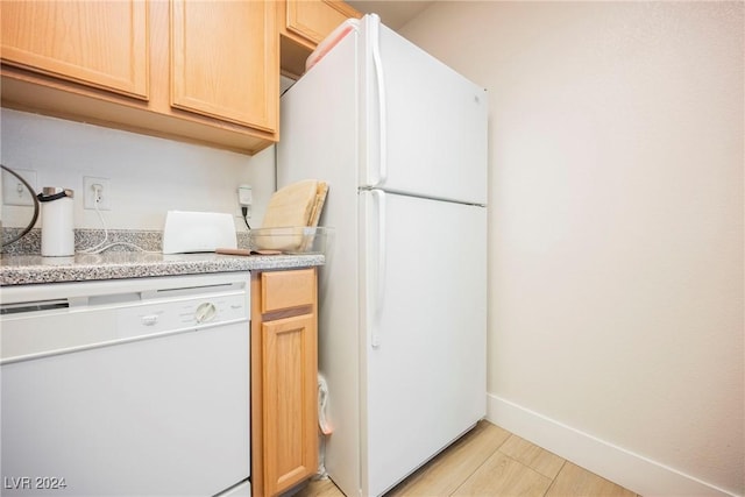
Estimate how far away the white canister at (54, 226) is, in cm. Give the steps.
Endpoints: (55, 187), (56, 257)
Actual size ≈ 22.5 cm
Size in pixels = √((56 - 55)² + (257 - 187)²) = 70 px
Focal length ≈ 290 px
Depth = focal length × actual size / size in pixels = 290 × 22.5 / 70 = 93.2 cm
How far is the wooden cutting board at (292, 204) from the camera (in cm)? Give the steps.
Endpoints: (261, 227), (316, 181)
Actual size ≈ 29.0 cm
Size in pixels = √((316 - 261)² + (227 - 181)²) = 72 px
Depth = focal length × actual size / size in pixels = 290 × 29.0 / 72 = 116.8 cm
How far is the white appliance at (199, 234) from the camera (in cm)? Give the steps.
Endpoints: (162, 232), (236, 232)
Actual size ≈ 30.8 cm
Size in pixels = 236 - 162 = 74 px
Depth = focal length × actual size / size in pixels = 290 × 30.8 / 74 = 120.7 cm
